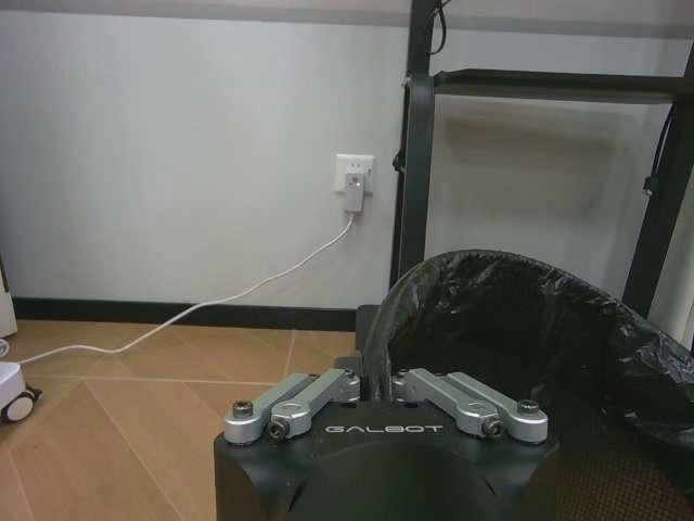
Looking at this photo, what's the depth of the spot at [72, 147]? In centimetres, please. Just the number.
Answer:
93.2
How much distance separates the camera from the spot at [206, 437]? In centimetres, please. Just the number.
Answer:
71.0
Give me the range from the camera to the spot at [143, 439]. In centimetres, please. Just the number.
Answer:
70.2
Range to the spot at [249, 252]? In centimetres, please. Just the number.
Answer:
101.7
